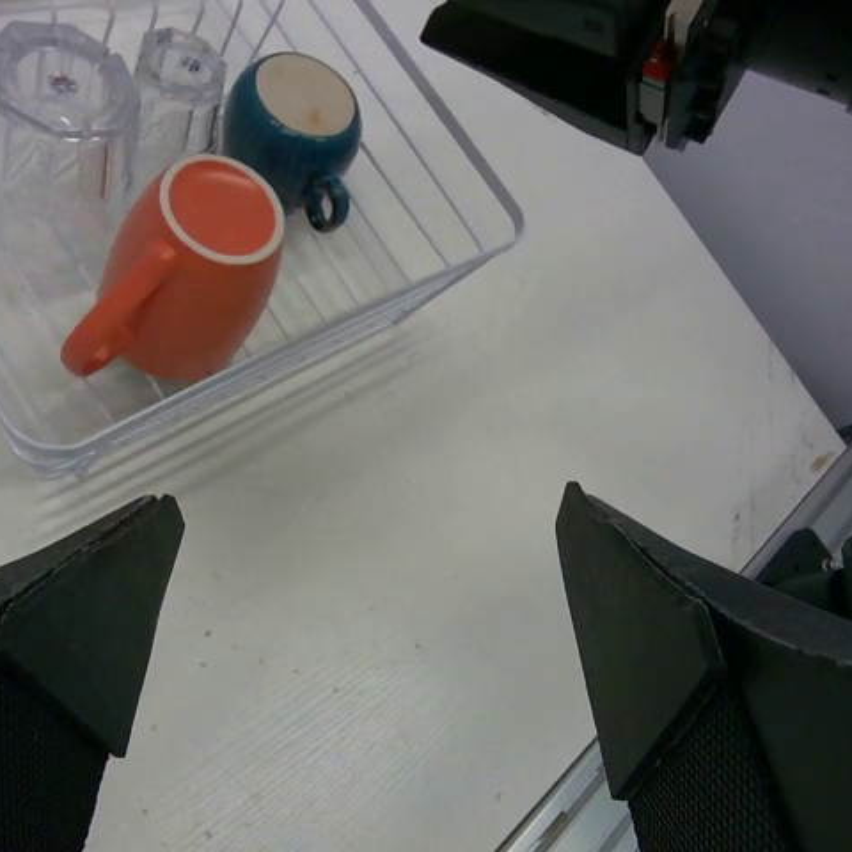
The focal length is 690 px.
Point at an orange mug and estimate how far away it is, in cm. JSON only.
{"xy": [183, 267], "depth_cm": 29.1}
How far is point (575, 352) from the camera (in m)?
0.559
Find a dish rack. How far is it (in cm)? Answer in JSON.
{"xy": [512, 222], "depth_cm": 58.2}
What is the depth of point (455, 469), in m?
0.465
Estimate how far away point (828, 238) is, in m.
0.668
